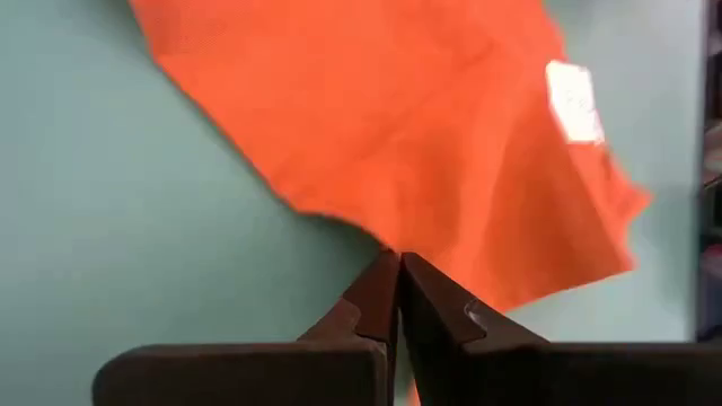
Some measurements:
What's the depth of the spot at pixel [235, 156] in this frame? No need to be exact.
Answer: Estimated at 13 cm.
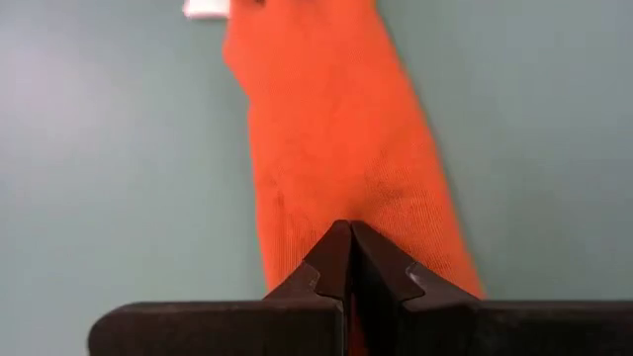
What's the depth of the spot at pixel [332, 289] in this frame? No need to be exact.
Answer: Estimated at 6 cm.
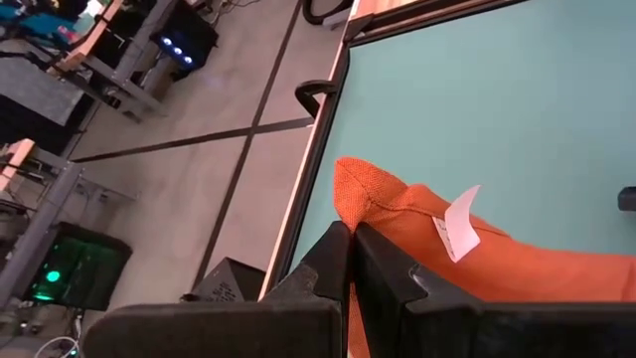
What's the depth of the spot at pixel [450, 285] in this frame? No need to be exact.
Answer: Estimated at 6 cm.
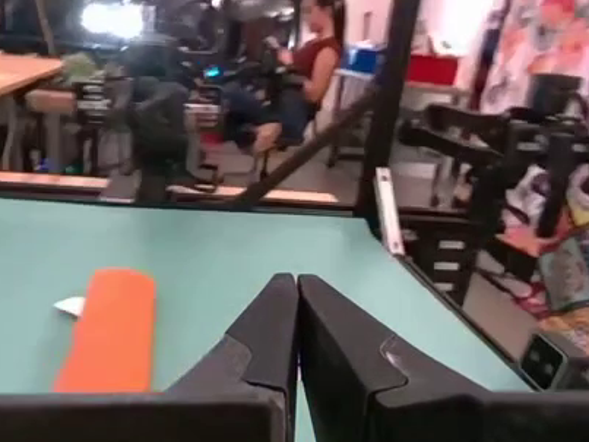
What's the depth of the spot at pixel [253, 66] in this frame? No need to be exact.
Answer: Estimated at 230 cm.
